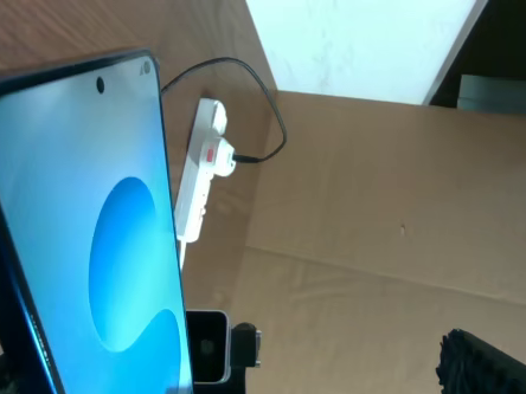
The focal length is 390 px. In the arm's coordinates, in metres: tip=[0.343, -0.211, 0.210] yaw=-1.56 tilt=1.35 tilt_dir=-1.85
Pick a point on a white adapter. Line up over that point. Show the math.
White adapter: at (210, 161)
Going straight down, the gripper lands at: (134, 320)
Offset right in the picture ~ 0.360 m
Offset up in the picture ~ -0.213 m, after correcting for the viewing angle (in raw pixels, the point is above the landing spot)
Picture right, in the arm's axes = (cos(yaw), sin(yaw)) = (cos(-1.56), sin(-1.56)) = (0.011, -1.000)
Picture up, in the arm's axes = (-sin(yaw), cos(yaw)) = (1.000, 0.011)
Move = offset right * picture right + offset up * picture up = 0.360 * (0.011, -1.000) + (-0.213) * (1.000, 0.011) = (-0.209, -0.362) m
Goal = tip + move = (0.343, -0.211) + (-0.209, -0.362) = (0.134, -0.573) m
Length of the move = sqrt((-0.209)**2 + (-0.362)**2) = 0.418 m
Lined up before the move (within 0.02 m)? 0.418 >= 0.02, so no
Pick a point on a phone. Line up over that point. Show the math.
Phone: at (68, 200)
Going straight down, the gripper lands at: (134, 320)
Offset right in the picture ~ -0.004 m
Offset up in the picture ~ 0.044 m
Picture right, in the arm's axes = (cos(yaw), sin(yaw)) = (cos(-1.56), sin(-1.56)) = (0.011, -1.000)
Picture up, in the arm's axes = (-sin(yaw), cos(yaw)) = (1.000, 0.011)
Move = offset right * picture right + offset up * picture up = -0.004 * (0.011, -1.000) + 0.044 * (1.000, 0.011) = (0.044, 0.004) m
Goal = tip + move = (0.343, -0.211) + (0.044, 0.004) = (0.387, -0.207) m
Length of the move = sqrt(0.044**2 + 0.004**2) = 0.044 m
Lined up before the move (within 0.02 m)? 0.044 >= 0.02, so no
